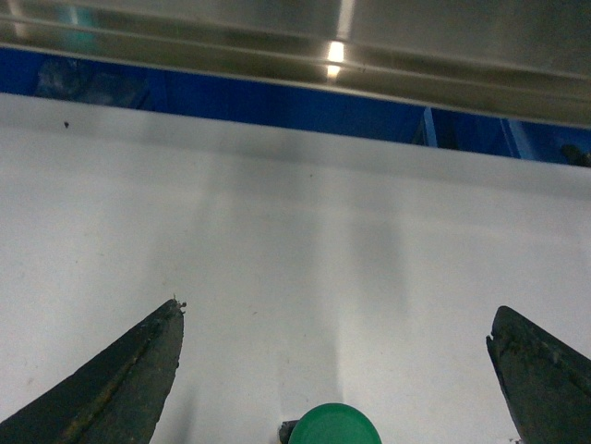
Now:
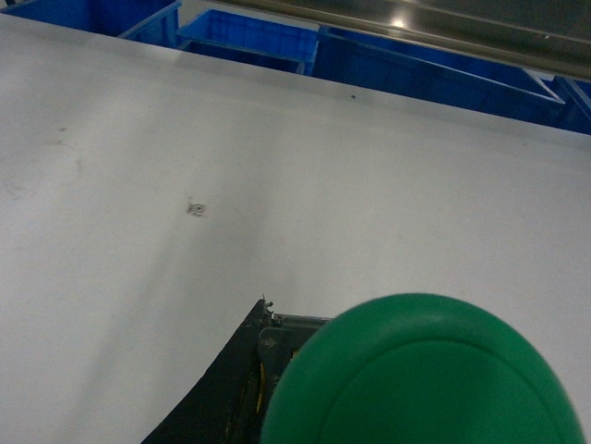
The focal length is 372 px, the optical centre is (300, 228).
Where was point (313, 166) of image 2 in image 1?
out of view
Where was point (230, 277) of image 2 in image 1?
out of view
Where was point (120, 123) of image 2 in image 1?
out of view
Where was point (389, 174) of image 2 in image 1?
[50, 262]
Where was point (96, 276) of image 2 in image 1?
out of view
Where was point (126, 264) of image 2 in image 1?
out of view
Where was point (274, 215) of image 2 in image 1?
out of view
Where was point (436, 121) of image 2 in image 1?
[174, 154]
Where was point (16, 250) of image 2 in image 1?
out of view
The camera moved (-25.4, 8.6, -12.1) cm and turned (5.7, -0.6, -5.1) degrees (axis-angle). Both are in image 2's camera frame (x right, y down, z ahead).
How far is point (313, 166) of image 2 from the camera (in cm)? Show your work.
In image 1: out of view, so can't triangulate
Estimated depth ≈ 35.9 cm
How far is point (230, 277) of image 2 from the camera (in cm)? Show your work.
In image 1: out of view, so can't triangulate
Estimated depth ≈ 27.3 cm
